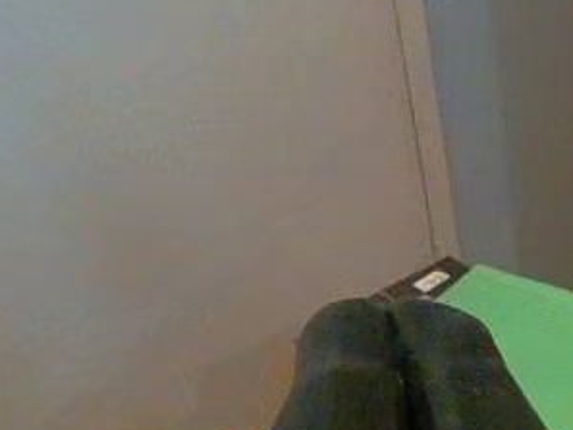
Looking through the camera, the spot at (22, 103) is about 0.686 metres away.
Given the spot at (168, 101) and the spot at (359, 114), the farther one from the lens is the spot at (359, 114).
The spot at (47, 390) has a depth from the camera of 0.771 metres.
